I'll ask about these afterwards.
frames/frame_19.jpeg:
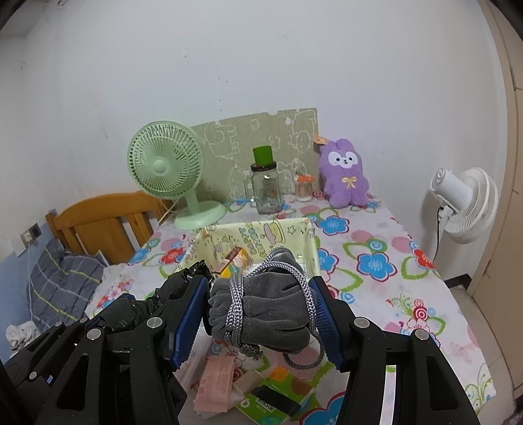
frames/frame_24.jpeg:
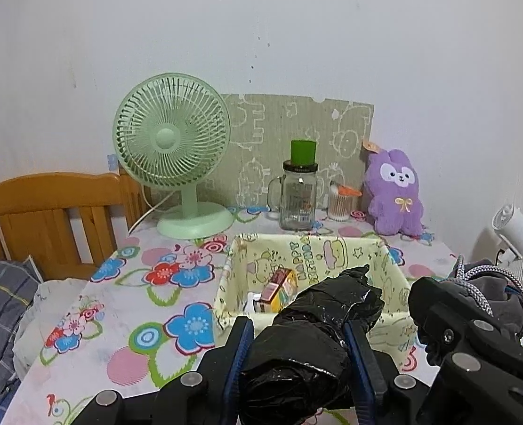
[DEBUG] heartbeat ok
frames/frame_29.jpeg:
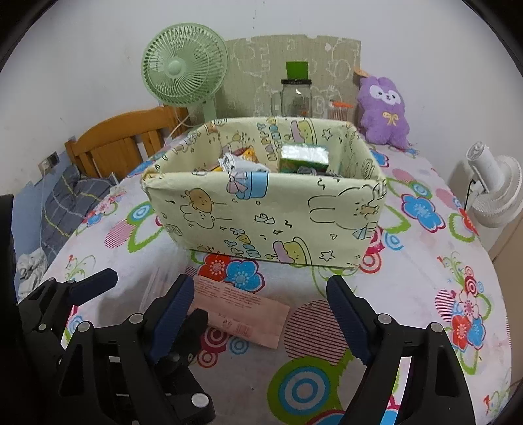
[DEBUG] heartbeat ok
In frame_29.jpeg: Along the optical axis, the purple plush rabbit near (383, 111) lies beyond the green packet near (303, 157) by 16.1 centimeters.
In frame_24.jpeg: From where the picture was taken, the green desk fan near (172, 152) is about 46.5 centimeters away.
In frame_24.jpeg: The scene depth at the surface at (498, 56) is 53.9 centimeters.
